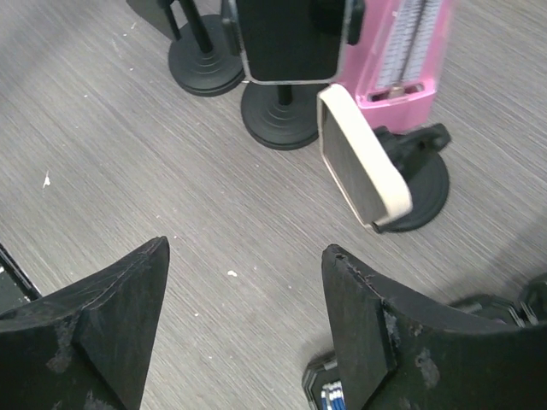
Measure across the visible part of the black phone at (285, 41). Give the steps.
True size: about 7.3 cm
Opposite edges: (239, 41), (344, 41)
Apparent size = 344 - 239 = 105 px
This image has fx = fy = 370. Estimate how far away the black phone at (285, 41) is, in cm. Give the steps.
Distance from the camera = focal length * true size / apparent size = 370 * 7.3 / 105 = 25.7 cm
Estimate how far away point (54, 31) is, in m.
0.536
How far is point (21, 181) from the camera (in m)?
0.497
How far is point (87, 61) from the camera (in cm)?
51.7
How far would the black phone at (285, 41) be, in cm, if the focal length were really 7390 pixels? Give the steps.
Distance from the camera = focal length * true size / apparent size = 7390 * 7.3 / 105 = 513.8 cm
